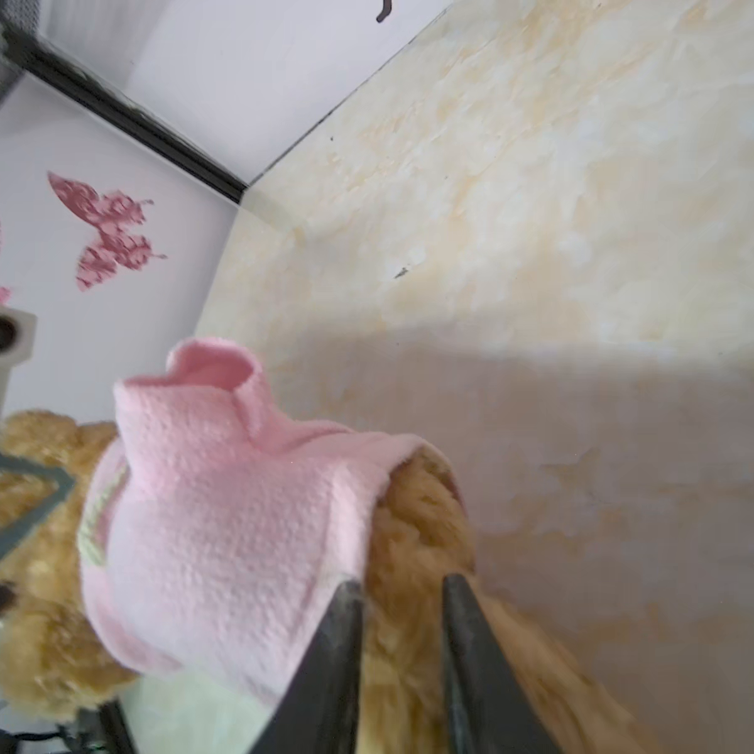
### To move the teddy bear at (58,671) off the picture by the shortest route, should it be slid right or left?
Left.

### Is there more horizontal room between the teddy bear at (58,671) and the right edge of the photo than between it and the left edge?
Yes.

